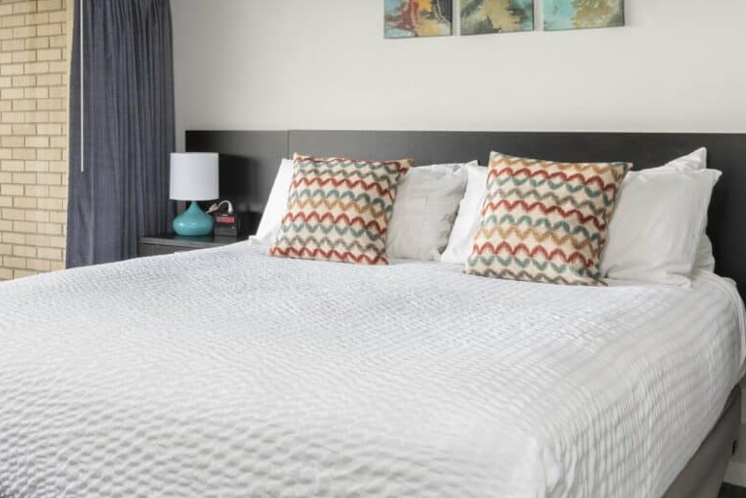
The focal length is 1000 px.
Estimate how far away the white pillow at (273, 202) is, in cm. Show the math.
Edge pixels: (293, 158), (261, 244)
True size ≈ 37.2 cm
Size in the image = √((293 − 261)² + (244 − 158)²) = 92 px
Depth = focal length × true size / size in the image = 1000 × 37.2 / 92 = 404.3 cm
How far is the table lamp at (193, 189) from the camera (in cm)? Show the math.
Edge pixels: (194, 152), (194, 237)
True size ≈ 38.4 cm
Size in the image = 237 − 152 = 85 px
Depth = focal length × true size / size in the image = 1000 × 38.4 / 85 = 451.8 cm
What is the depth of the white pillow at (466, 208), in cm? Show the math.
Edge pixels: (478, 164), (452, 264)
True size ≈ 37.1 cm
Size in the image = √((478 − 452)² + (264 − 164)²) = 103 px
Depth = focal length × true size / size in the image = 1000 × 37.1 / 103 = 360.2 cm
